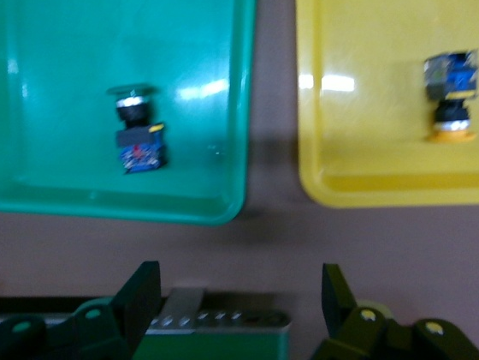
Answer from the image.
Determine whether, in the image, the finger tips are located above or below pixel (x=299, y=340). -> above
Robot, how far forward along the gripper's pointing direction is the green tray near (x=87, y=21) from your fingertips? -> 16.6 centimetres
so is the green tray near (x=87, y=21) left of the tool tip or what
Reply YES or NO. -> YES
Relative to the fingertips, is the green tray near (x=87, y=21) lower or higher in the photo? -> higher
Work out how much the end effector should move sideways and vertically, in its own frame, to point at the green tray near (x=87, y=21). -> left by 15.5 centimetres and up by 16.7 centimetres
